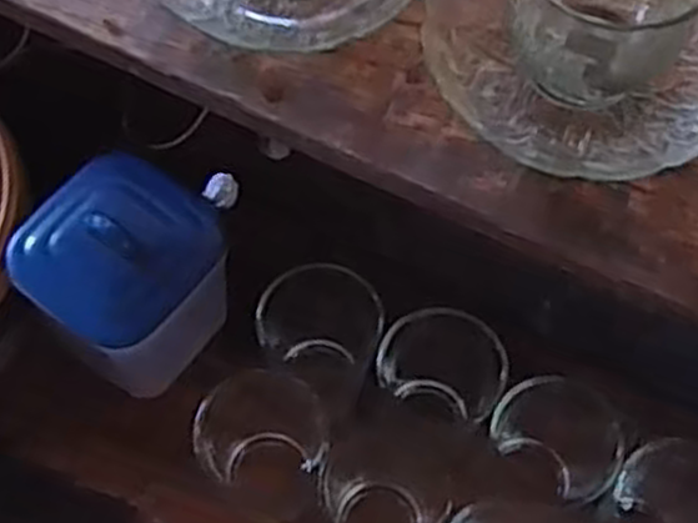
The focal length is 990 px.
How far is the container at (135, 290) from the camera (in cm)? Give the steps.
Endpoints: (65, 343), (232, 178)
True size ≈ 11.9 cm
Apparent size = √((232 − 65)² + (343 − 178)²) = 235 px
Distance from the camera = focal length × true size / apparent size = 990 × 11.9 / 235 = 50.1 cm
